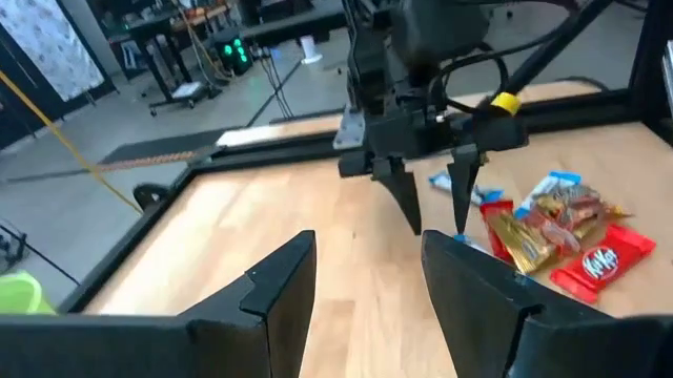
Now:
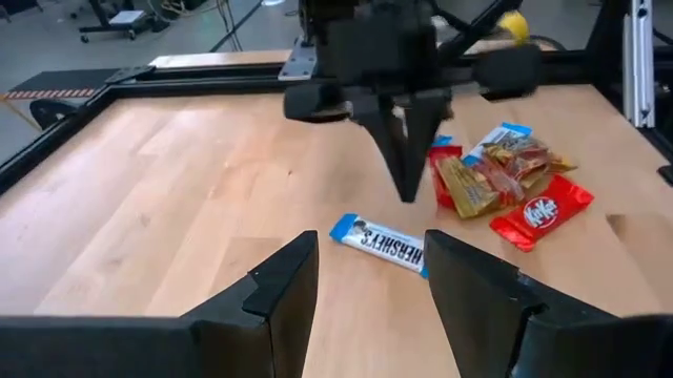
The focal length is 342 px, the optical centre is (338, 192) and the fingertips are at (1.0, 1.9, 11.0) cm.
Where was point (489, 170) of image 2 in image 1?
[541, 222]
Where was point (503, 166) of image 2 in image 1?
[554, 217]
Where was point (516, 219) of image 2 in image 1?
[576, 271]
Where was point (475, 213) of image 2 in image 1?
[534, 267]
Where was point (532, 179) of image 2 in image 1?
[585, 228]
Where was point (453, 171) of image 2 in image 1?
[506, 226]
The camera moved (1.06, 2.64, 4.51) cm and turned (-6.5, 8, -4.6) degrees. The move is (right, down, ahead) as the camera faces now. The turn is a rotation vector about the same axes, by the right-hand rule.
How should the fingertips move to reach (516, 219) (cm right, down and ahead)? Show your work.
Match in image 1: (576, 271)
Lens distortion: small
With the camera's turn undone = (576, 271) rotated by (6.5, -8, 4.6) degrees = (502, 242)
Shift in y = 242 - 219 = 23 px
Pixels from centre = 242 - 192 = 50 px
Depth = (focal length × move down - pixels from centre × move ahead) / shift = (342 × 2.64 - 50 × 4.51) / 23 = (902.88 - 225.5) / 23 = 677.38 / 23 = 29.5 cm
Right of the camera = (x - centre x) × depth / focal length = (516 - 338) × 29.5 / 342 = 15.4 cm
Down from the camera = (y - centre y) × depth / focal length = (219 - 192) × 29.5 / 342 = 2.3 cm
Offset = (right, down, depth) - fingertips = (15.4, 2.3, 29.5) - (1.0, 1.9, 11.0) = (14.4, 0.4, 18.5) cm
Between the fingers? no
